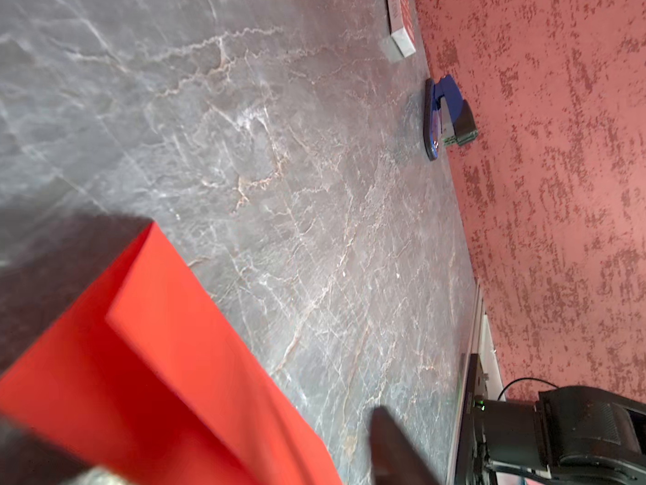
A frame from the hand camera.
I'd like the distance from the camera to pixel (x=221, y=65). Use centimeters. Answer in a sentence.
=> Pixel (x=221, y=65) has a depth from the camera of 12.8 centimeters.
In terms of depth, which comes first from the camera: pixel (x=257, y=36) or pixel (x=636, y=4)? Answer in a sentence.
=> Measured from the camera, the closer of pixel (x=257, y=36) and pixel (x=636, y=4) is pixel (x=257, y=36).
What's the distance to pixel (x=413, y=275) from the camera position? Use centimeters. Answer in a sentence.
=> Measured from the camera, pixel (x=413, y=275) is 30.7 centimeters away.
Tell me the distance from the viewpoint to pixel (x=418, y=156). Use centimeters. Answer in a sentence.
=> Relative to the camera, pixel (x=418, y=156) sits at a depth of 39.7 centimeters.
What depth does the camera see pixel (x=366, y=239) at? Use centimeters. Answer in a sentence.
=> The range from the camera to pixel (x=366, y=239) is 22.7 centimeters.
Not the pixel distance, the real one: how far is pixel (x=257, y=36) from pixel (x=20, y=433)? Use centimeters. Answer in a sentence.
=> Pixel (x=257, y=36) and pixel (x=20, y=433) are 16.7 centimeters apart.
